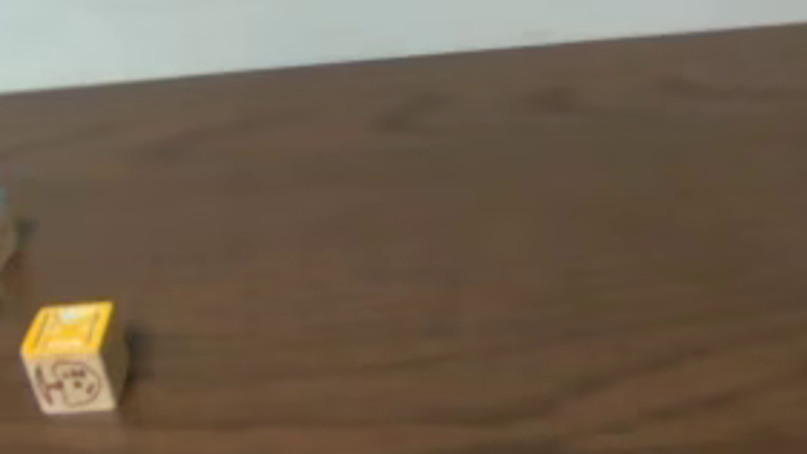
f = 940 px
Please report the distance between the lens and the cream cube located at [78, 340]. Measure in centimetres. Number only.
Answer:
34.8
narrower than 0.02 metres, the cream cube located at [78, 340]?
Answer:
no
